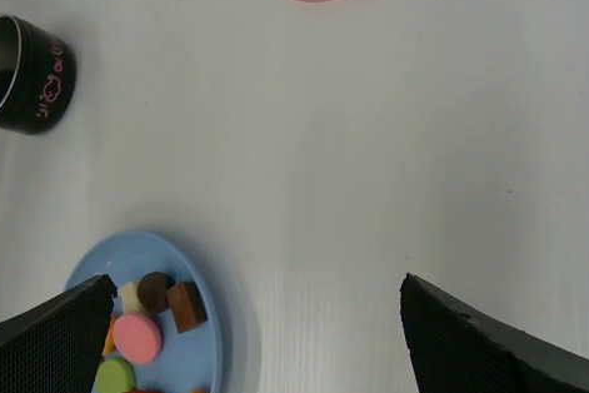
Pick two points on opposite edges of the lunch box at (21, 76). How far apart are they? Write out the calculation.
True size ≈ 11.1 cm
Edges: (8, 129), (35, 26)
Size in pixels = √((35 - 8)² + (129 - 26)²) = 106 px
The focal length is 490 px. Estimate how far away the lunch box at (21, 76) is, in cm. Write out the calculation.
Distance = focal length · true size / size in pixels = 490 · 11.1 / 106 = 51.3 cm
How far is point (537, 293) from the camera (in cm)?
25.8
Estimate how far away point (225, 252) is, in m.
0.382
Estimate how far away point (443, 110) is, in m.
0.301
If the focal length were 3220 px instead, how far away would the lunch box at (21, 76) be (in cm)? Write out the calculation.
Distance = focal length · true size / size in pixels = 3220 · 11.1 / 106 = 337.2 cm
